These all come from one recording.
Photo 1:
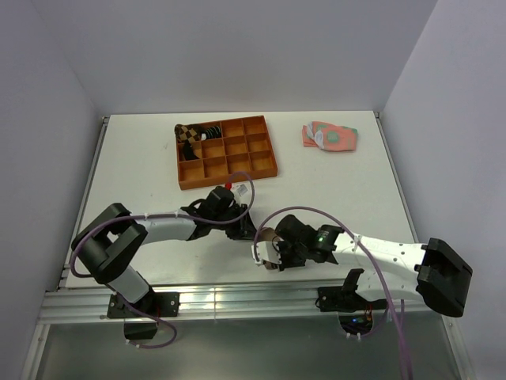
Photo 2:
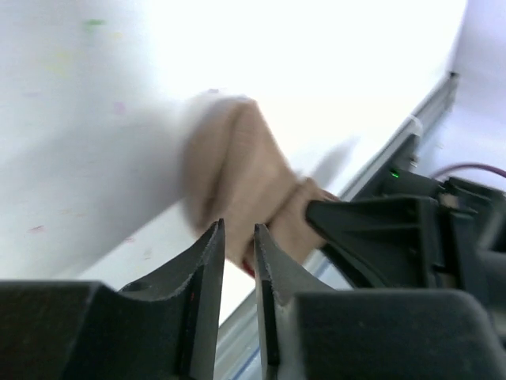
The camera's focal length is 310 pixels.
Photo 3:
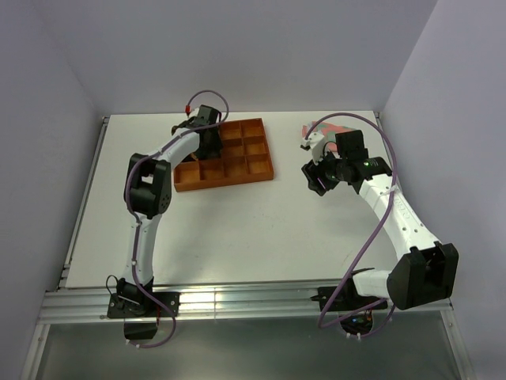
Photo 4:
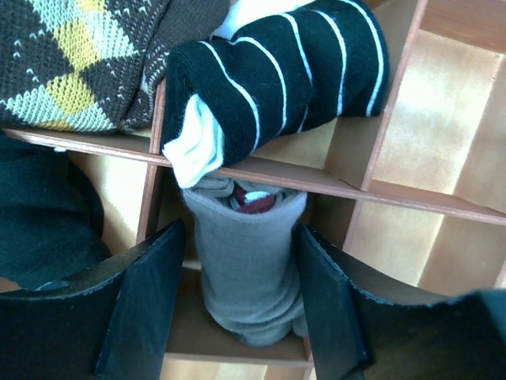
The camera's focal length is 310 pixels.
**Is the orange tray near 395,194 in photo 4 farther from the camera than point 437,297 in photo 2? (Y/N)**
Y

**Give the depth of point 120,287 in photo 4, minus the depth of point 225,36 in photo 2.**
-7.3 cm

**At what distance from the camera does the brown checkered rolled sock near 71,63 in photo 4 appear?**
About 9.2 cm

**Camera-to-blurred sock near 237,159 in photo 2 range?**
About 17.9 cm

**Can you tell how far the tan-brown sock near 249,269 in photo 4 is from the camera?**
About 12.3 cm

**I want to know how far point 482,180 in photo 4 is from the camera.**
About 16.3 cm

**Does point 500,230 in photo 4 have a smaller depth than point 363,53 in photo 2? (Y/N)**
Y

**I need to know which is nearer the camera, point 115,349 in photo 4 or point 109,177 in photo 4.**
Point 115,349 in photo 4

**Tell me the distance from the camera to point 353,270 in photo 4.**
About 8.7 cm

